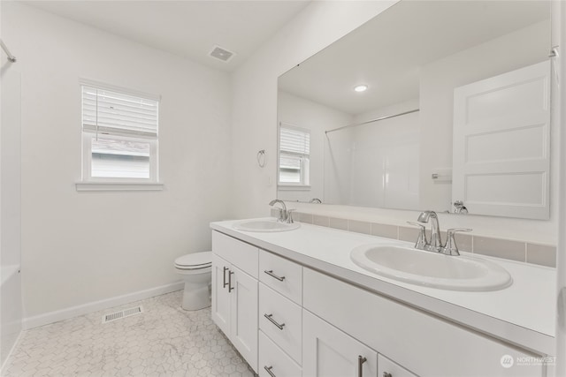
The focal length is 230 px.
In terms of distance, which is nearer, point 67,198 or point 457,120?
point 457,120

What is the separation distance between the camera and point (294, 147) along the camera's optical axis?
188 centimetres

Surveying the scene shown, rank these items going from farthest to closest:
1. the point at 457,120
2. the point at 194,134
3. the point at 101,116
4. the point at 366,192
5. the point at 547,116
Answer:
1. the point at 194,134
2. the point at 101,116
3. the point at 366,192
4. the point at 457,120
5. the point at 547,116

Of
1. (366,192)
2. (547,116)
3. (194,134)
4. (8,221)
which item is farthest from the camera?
(194,134)

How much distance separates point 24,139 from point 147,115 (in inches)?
34.8

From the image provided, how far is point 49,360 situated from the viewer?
1437 millimetres

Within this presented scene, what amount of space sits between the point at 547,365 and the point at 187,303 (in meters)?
2.21

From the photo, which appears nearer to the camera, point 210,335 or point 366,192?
point 366,192

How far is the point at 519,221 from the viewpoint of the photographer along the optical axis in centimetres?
88

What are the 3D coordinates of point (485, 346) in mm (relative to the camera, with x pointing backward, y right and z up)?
(-501, 442, -347)

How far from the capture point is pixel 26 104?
5.69 ft

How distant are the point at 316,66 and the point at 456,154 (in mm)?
1128

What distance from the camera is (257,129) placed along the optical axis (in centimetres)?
229

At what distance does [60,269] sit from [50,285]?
127mm

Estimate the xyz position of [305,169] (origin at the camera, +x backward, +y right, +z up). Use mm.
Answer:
(-1812, 178, 147)

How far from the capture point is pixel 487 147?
940 mm

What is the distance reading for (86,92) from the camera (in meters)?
1.98

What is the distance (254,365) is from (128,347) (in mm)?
962

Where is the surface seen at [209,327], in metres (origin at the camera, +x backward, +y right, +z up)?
(-1.79, -0.58, -1.09)

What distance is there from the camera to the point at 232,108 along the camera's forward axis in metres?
2.75

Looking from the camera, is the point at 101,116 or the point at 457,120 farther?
the point at 101,116

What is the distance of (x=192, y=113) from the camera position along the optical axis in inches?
98.2

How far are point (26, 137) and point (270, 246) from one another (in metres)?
2.09
